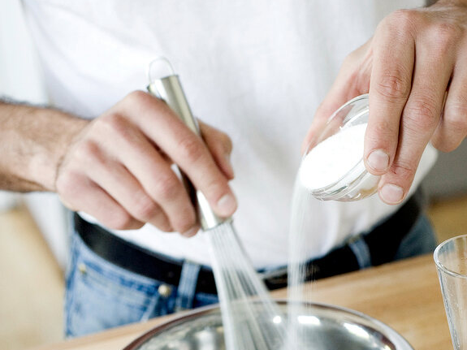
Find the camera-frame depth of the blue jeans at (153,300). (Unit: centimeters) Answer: 115.9 cm
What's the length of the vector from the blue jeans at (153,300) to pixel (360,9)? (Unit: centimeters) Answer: 31.5 cm
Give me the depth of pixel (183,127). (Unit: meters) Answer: 0.927 m
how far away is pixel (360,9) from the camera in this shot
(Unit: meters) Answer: 1.083 m
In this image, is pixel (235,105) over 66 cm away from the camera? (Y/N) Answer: Y
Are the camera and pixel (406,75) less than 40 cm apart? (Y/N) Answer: N
